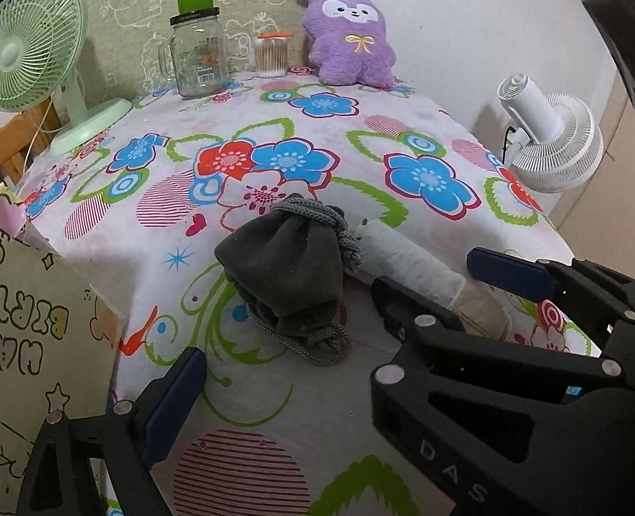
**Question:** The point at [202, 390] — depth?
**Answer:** 102 mm.

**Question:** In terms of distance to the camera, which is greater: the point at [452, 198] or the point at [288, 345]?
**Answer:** The point at [452, 198].

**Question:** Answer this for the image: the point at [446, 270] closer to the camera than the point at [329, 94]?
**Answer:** Yes.

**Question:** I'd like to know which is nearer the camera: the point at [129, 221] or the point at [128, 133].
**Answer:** The point at [129, 221].

